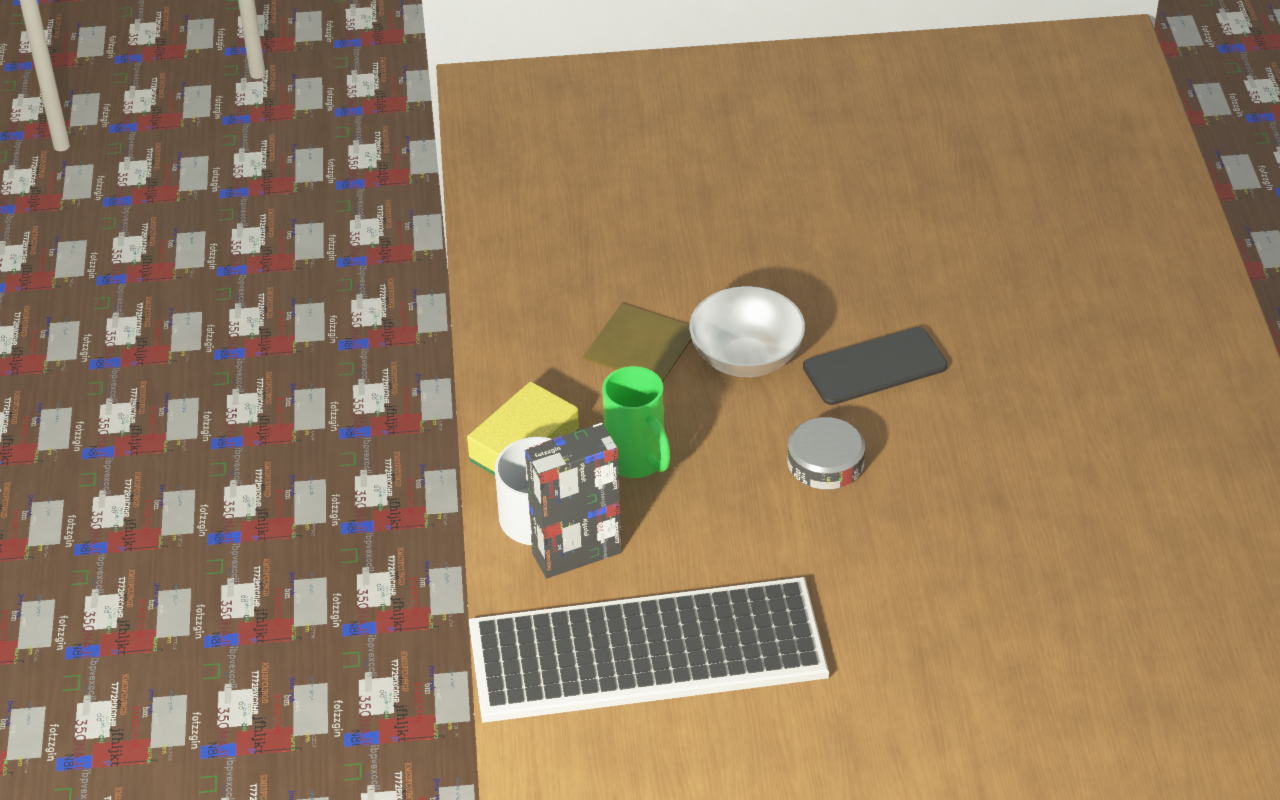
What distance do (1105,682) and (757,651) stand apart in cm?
35.8

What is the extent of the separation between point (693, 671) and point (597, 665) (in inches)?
3.89

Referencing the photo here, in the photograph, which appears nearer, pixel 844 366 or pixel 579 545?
pixel 579 545

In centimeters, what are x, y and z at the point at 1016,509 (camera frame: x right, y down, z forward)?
(41.1, 11.9, 281.2)

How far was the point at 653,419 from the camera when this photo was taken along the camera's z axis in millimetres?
2786

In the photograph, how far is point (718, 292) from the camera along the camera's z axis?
2.995 m

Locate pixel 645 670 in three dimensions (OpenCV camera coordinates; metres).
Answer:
(0.006, 0.277, 2.642)

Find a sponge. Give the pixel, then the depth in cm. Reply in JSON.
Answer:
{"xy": [521, 423], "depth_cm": 286.1}

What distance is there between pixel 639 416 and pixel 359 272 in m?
1.590

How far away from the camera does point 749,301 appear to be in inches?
118.42

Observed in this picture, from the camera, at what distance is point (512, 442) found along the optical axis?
284.1 centimetres

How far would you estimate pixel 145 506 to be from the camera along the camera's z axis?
3.925 metres

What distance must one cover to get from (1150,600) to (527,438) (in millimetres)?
686

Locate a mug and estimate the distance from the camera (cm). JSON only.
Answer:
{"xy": [636, 421], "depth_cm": 279.2}

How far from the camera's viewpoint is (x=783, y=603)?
270.2 centimetres

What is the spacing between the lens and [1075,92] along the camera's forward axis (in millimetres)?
3319

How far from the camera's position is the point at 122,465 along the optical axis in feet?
13.080

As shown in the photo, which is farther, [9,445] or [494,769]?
[9,445]

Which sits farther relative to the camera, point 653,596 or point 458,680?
point 458,680
